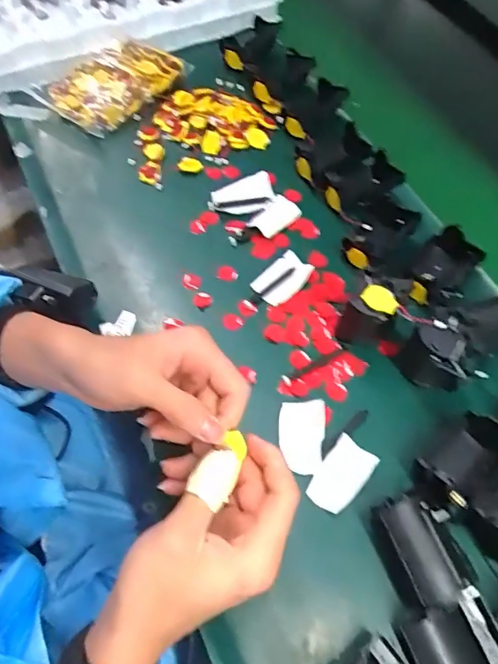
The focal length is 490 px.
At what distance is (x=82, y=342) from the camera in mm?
336

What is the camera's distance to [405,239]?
48.6 cm

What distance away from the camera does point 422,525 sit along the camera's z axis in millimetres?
322

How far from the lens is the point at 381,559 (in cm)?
35.0

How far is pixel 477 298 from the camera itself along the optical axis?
45.0 cm

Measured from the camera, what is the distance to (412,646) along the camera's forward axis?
30.8cm

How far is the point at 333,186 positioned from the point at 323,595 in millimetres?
362

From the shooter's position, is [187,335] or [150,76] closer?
[187,335]

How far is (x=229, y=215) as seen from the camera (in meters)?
0.50

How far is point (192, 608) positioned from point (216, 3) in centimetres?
69.5

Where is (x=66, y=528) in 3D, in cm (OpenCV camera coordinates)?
(-17.3, 18.6, 46.7)

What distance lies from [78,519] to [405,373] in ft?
1.11

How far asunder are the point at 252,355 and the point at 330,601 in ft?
0.63

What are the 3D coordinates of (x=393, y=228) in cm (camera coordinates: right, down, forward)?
(14.2, -10.2, 48.5)

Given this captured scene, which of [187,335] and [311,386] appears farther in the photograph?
[311,386]

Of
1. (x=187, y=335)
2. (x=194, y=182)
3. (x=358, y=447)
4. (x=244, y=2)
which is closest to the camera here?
(x=187, y=335)

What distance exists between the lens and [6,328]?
1.206 feet

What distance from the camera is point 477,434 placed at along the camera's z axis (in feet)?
1.27

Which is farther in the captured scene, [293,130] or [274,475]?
[293,130]

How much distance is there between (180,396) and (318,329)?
0.18 meters

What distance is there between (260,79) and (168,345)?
1.337 ft

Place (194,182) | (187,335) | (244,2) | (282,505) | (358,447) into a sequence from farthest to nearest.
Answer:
(244,2)
(194,182)
(358,447)
(187,335)
(282,505)

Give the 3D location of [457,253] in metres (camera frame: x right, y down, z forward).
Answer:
(0.199, -0.075, 0.469)
